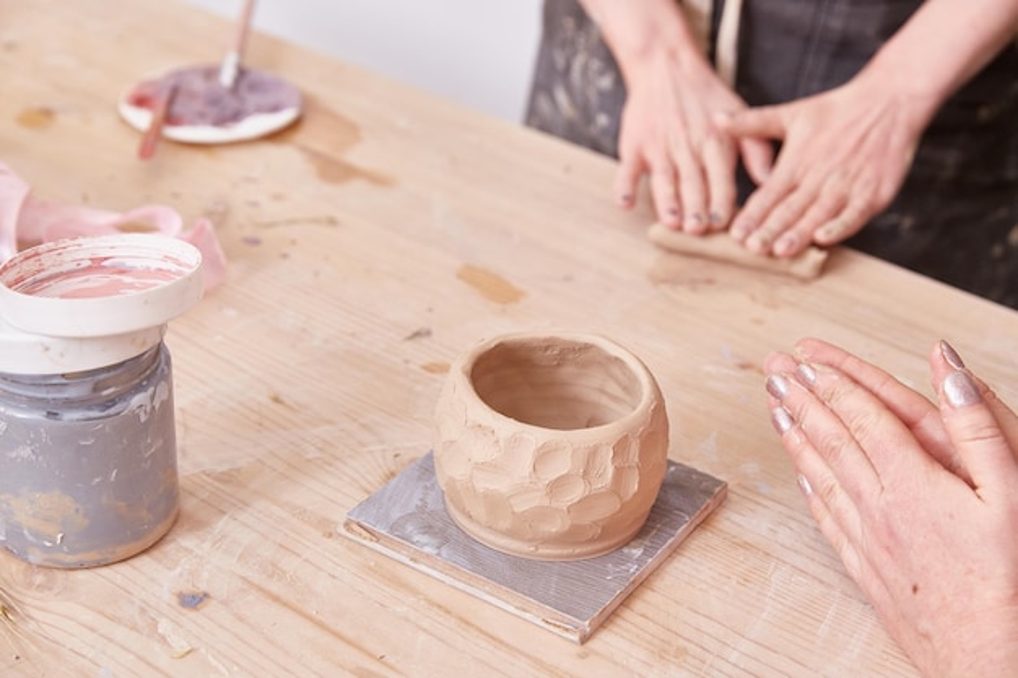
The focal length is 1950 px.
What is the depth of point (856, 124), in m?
1.212
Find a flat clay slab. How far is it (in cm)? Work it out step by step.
Position in the image: (524, 579)
Edge pixels: (342, 530), (670, 553)
Span in pixels = √((670 - 342)² + (553 - 530)²) = 329 px
Real span ≈ 15.4 cm
Depth = focal length × real span / span in pixels = 1950 × 15.4 / 329 = 91.3 cm
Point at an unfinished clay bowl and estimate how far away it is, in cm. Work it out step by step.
Position in the image: (550, 444)
Edge pixels: (436, 413), (664, 475)
Span in pixels = √((664 - 436)² + (475 - 413)²) = 236 px
Real span ≈ 10.9 cm
Depth = focal length × real span / span in pixels = 1950 × 10.9 / 236 = 90.1 cm
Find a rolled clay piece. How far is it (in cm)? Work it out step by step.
Position in the image: (737, 252)
Edge pixels: (648, 234), (822, 267)
Span in pixels = √((822 - 648)² + (267 - 234)²) = 177 px
Real span ≈ 10.5 cm
Depth = focal length × real span / span in pixels = 1950 × 10.5 / 177 = 115.7 cm
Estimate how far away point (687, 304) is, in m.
1.108
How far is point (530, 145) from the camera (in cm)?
125.6
